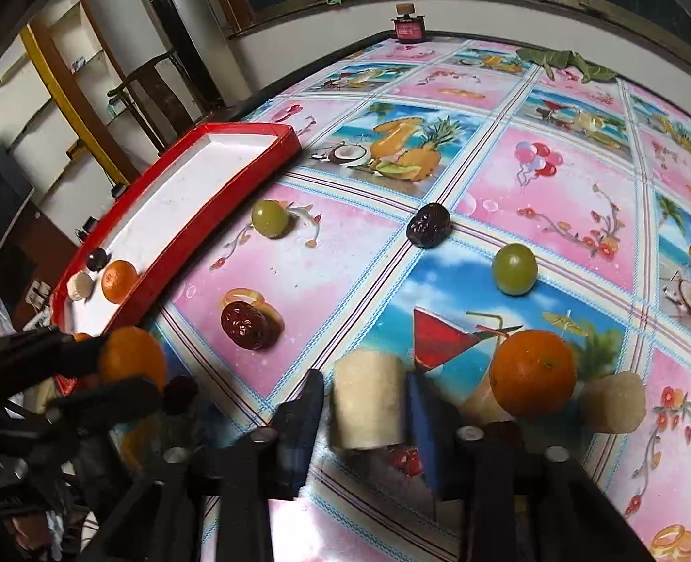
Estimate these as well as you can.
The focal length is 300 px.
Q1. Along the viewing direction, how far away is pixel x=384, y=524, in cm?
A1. 9.3 cm.

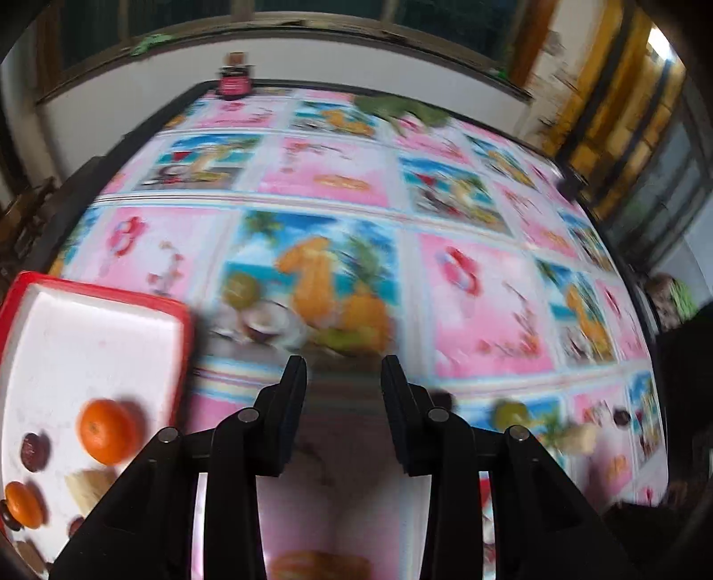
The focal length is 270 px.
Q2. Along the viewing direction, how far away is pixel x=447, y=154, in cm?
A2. 34.2 cm.

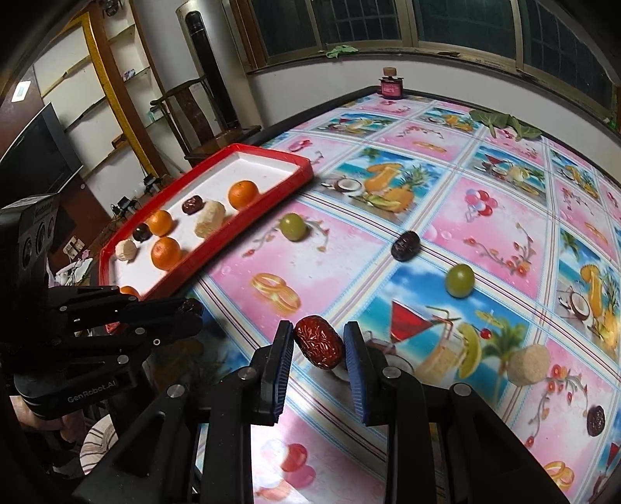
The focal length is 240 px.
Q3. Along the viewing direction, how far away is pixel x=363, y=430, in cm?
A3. 11.9 cm.

